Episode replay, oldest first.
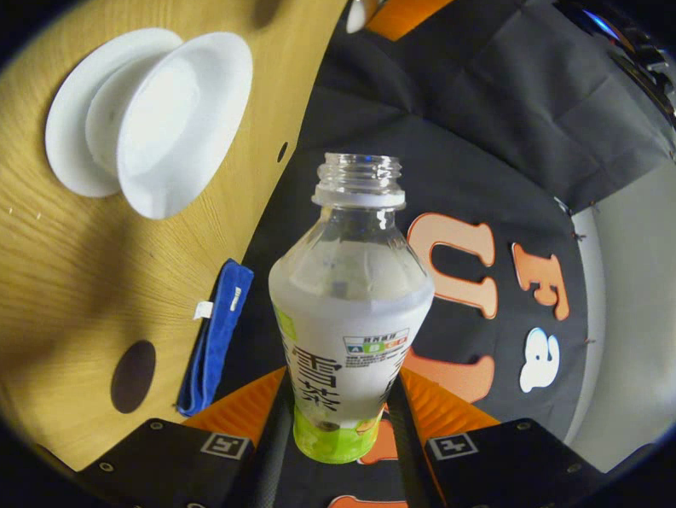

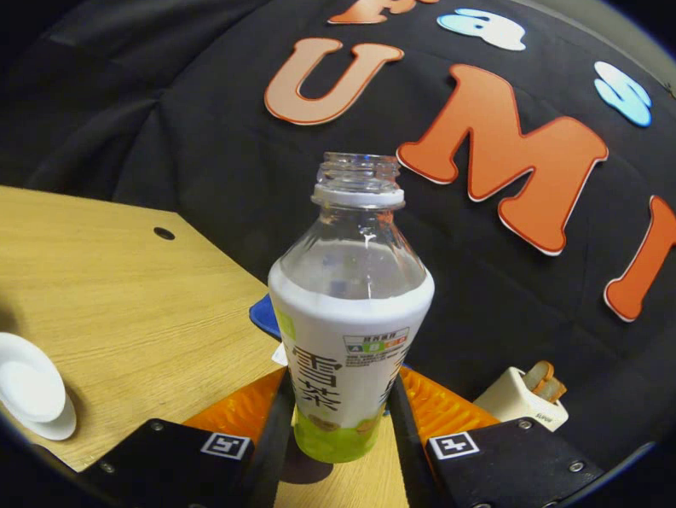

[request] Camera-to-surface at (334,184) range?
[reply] The camera is separated from the surface at (334,184) by 77mm.
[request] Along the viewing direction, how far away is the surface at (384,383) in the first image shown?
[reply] The surface at (384,383) in the first image shown lies at roughly 91mm from the camera.
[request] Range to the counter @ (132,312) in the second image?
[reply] The counter @ (132,312) in the second image sits 255mm from the camera.
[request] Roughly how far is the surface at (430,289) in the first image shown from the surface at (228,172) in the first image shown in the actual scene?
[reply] The distance separating the surface at (430,289) in the first image shown and the surface at (228,172) in the first image shown is roughly 286mm.
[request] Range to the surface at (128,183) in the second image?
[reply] Measured from the camera, the surface at (128,183) in the second image is 544mm away.
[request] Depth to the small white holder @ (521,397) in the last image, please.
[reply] Relative to the camera, the small white holder @ (521,397) in the last image sits at a depth of 242mm.
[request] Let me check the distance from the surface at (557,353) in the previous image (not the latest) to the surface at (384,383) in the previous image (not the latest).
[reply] The straight-line distance between the surface at (557,353) in the previous image (not the latest) and the surface at (384,383) in the previous image (not the latest) is 976mm.
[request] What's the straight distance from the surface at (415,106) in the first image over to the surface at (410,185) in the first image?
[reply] Measured in 3D, the distance from the surface at (415,106) in the first image to the surface at (410,185) in the first image is 294mm.
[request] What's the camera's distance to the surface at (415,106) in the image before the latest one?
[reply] Seen from the camera, the surface at (415,106) in the image before the latest one lies at a depth of 687mm.
